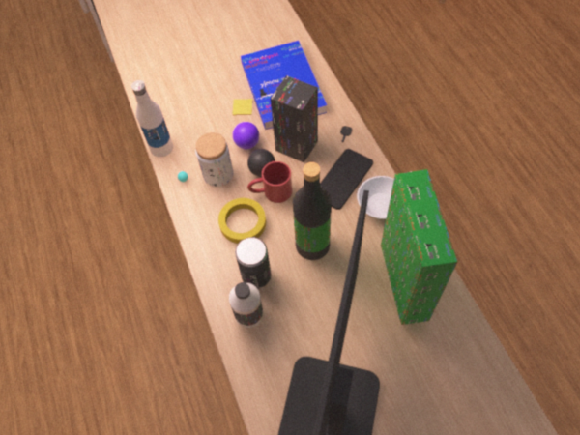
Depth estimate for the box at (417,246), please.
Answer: 101 cm, roughly.
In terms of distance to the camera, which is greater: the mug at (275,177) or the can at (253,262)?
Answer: Farther: the mug
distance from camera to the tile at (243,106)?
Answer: The depth is 153 cm.
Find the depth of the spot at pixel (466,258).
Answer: The depth is 210 cm.
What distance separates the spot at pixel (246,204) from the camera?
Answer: That's 137 cm.
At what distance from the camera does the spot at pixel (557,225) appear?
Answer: Estimated at 215 cm.
